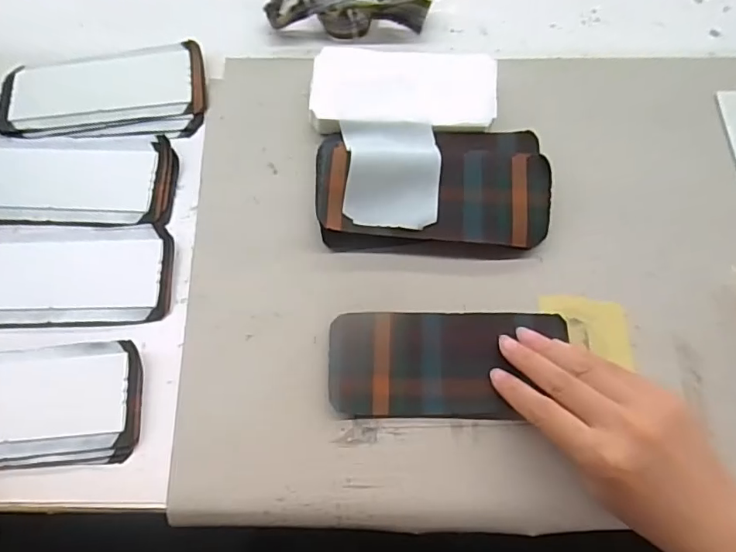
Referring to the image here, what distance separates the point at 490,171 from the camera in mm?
395

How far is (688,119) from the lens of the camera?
1.418 ft

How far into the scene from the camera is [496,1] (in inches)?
18.68

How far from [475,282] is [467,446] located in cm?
11.6

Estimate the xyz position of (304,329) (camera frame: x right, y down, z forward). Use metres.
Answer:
(-0.046, 0.039, 0.373)

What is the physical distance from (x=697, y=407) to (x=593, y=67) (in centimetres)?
29.3

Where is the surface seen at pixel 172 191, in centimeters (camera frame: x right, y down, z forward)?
(-15.5, -6.7, 41.0)

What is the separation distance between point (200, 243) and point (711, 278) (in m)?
0.381

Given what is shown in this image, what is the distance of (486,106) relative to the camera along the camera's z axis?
16.23 inches

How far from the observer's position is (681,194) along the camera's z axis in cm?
40.6

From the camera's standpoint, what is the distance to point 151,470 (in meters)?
0.341

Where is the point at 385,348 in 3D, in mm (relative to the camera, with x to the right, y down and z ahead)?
(12, 51, 364)

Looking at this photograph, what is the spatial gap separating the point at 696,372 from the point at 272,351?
0.971 ft

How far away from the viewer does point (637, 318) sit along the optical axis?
0.374m

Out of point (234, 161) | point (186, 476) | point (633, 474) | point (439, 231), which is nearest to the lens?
point (633, 474)

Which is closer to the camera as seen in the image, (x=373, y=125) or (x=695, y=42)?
(x=373, y=125)

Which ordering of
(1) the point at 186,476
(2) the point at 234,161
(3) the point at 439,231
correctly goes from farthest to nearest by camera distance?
(2) the point at 234,161 > (3) the point at 439,231 > (1) the point at 186,476

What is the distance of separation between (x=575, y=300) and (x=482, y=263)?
0.071m

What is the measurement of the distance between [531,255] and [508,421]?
4.87 inches

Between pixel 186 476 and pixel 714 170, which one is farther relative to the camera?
pixel 714 170

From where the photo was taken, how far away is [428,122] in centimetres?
40.9

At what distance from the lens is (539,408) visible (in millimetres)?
317
